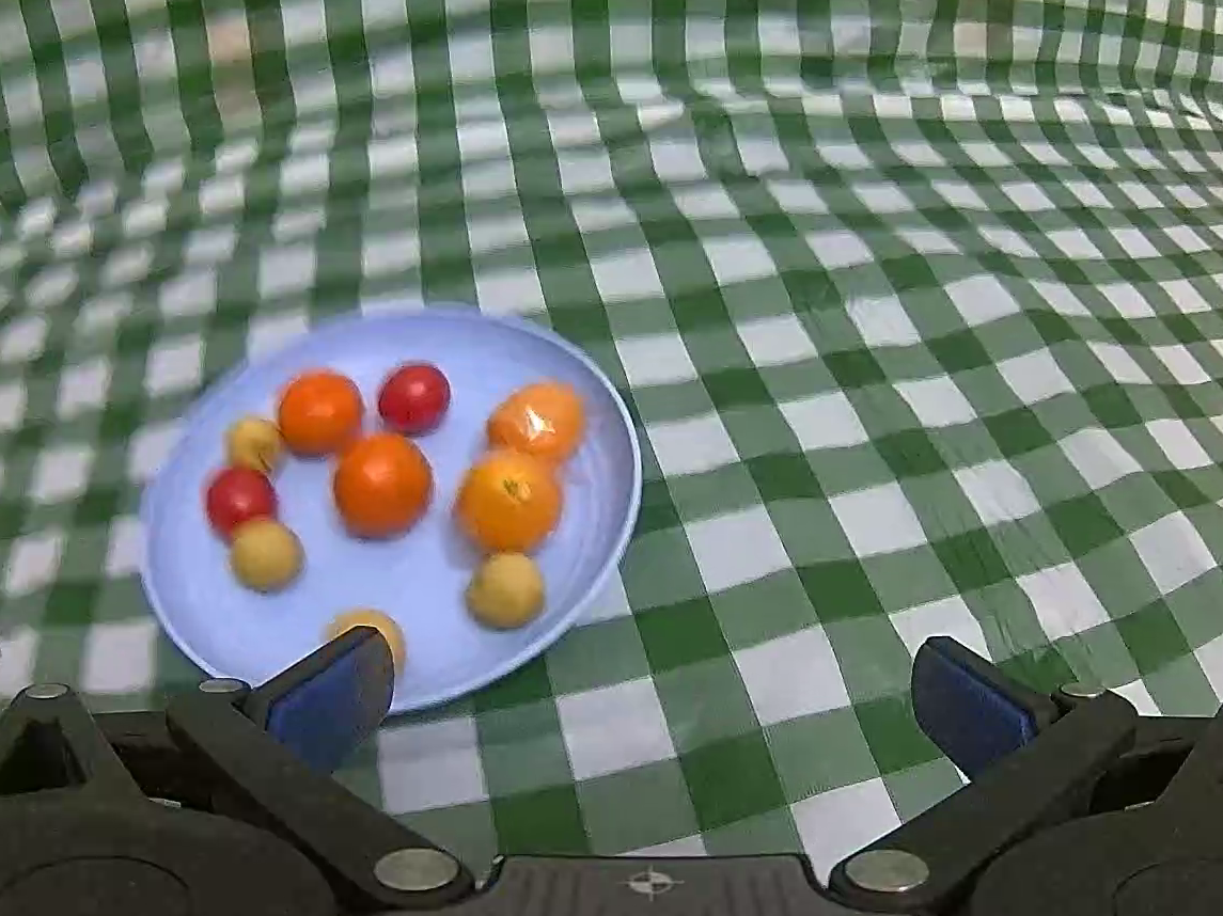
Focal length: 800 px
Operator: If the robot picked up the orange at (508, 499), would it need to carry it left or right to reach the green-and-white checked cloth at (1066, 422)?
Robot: Right
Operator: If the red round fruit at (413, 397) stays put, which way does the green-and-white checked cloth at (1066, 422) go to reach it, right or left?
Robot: Left
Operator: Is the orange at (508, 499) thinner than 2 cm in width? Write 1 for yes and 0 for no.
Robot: 0
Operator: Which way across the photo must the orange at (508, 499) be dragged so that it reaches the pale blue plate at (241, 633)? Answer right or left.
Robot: Left
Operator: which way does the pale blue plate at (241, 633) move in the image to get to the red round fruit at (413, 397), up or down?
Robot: Up
